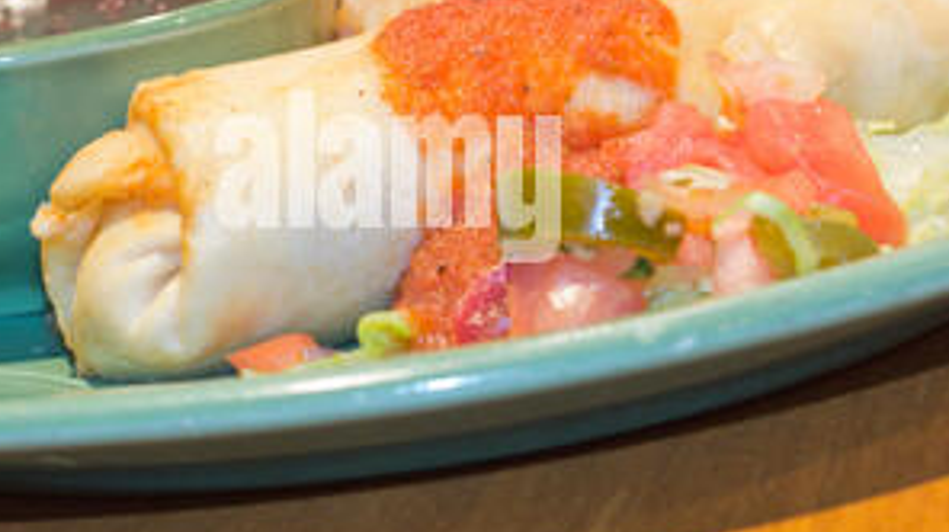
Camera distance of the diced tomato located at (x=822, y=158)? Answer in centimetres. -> 37.6
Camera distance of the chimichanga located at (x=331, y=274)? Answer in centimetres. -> 38.3
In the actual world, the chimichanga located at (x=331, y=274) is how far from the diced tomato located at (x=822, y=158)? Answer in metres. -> 0.072
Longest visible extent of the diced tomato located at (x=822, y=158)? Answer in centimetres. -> 2.8
